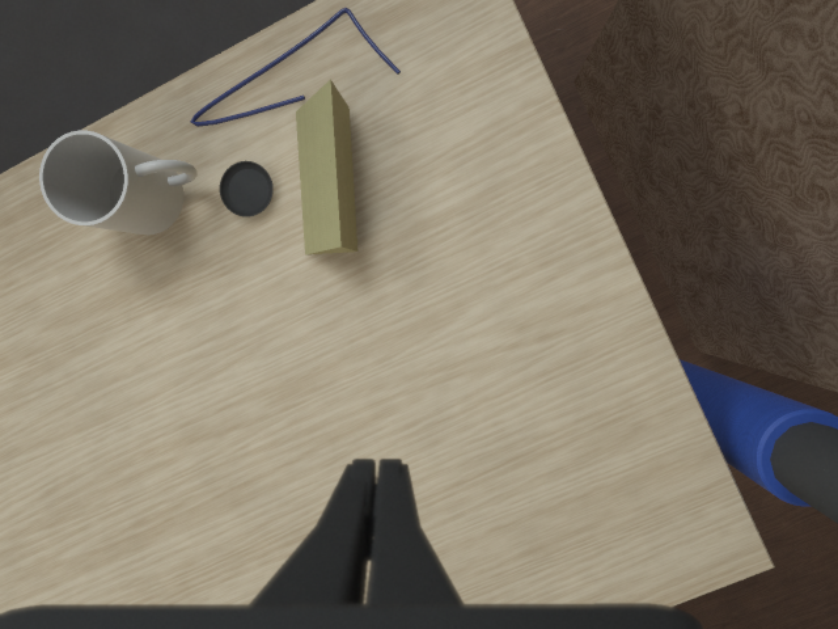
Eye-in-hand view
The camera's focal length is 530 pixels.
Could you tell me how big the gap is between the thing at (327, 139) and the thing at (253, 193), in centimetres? 2.6
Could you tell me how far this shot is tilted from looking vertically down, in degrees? 6
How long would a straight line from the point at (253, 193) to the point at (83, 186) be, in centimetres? 15.4
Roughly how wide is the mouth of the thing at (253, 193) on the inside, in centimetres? 5.2
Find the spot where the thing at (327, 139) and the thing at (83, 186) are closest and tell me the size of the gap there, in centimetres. 9.4
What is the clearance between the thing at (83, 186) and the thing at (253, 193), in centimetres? 2.3
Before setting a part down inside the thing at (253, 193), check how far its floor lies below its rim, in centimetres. 0.6
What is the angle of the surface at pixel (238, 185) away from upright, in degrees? 90
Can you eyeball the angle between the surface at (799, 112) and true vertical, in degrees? 0
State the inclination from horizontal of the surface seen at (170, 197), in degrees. 90
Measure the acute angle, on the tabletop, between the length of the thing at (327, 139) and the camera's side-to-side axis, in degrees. 87
